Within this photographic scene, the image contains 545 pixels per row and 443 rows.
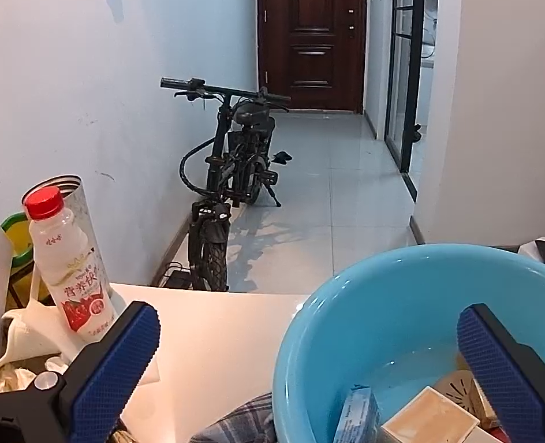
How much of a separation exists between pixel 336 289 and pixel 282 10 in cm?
374.8

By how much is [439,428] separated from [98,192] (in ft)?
3.71

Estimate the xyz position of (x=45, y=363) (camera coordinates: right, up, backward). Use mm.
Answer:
(-236, -147, -289)

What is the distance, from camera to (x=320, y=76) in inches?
141.28

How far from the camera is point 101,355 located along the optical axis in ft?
0.27

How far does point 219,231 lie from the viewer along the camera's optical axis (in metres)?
1.28

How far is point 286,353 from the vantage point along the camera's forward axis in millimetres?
228

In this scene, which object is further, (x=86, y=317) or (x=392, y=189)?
(x=392, y=189)

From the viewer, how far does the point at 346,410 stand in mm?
253

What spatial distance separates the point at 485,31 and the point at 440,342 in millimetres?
1277

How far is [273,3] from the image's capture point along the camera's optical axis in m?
3.23

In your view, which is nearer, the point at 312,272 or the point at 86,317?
the point at 86,317

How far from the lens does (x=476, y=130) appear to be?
1.25m

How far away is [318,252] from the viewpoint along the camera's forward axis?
5.661 ft

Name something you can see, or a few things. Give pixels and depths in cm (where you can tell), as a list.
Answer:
- light blue basin (366, 313): 29.8 cm
- bike (227, 175)
- tin can (74, 198): 35.3 cm
- milk bottle (68, 267): 30.7 cm

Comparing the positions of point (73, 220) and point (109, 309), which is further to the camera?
point (109, 309)

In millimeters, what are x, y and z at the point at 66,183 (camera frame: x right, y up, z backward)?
(-250, 41, -375)

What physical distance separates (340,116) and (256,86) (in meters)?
0.98
